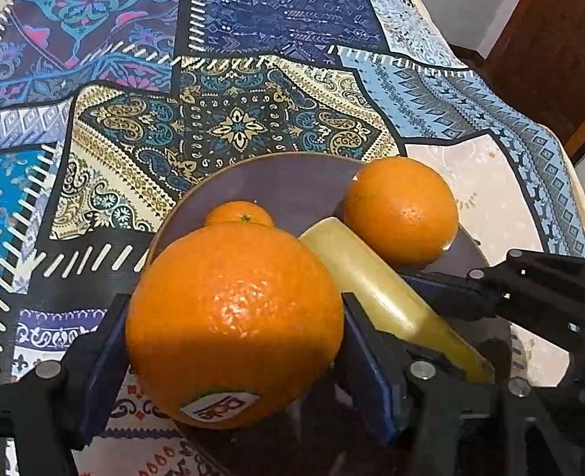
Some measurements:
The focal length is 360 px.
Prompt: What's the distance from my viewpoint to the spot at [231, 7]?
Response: Estimated at 28.5 centimetres.

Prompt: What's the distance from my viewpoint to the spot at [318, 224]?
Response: Estimated at 15.7 centimetres.

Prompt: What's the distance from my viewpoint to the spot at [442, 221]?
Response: Estimated at 17.1 centimetres.

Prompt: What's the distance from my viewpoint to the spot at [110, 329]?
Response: Estimated at 8.6 centimetres.

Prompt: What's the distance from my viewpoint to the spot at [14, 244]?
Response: Estimated at 14.0 centimetres.

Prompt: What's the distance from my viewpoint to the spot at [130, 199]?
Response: Estimated at 16.2 centimetres.

